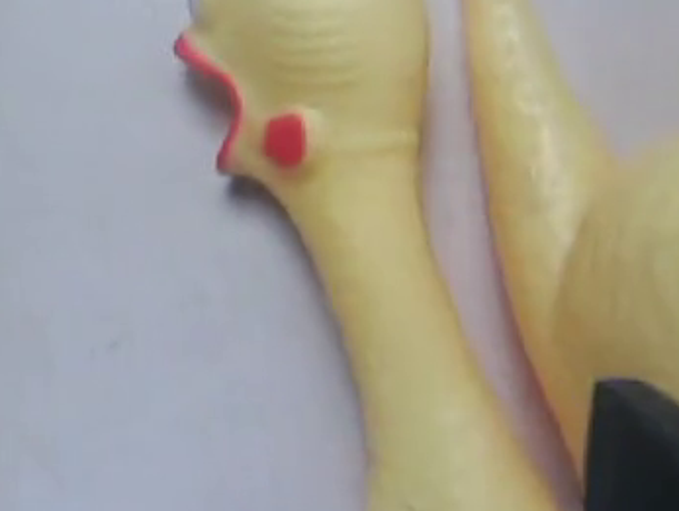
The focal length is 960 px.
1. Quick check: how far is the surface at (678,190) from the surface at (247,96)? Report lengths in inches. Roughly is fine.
The 3D distance between the surface at (678,190) and the surface at (247,96) comes to 4 inches.
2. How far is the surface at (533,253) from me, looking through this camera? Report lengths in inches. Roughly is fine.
Relative to the camera, the surface at (533,253) sits at a depth of 8 inches.
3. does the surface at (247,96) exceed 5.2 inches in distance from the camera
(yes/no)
yes
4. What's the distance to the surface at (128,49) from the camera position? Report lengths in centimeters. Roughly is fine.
Along the camera's viewing axis, the surface at (128,49) is 24 centimeters out.
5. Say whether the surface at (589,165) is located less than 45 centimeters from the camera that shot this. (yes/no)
yes
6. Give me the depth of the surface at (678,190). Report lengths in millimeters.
The surface at (678,190) sits 168 millimeters from the camera.
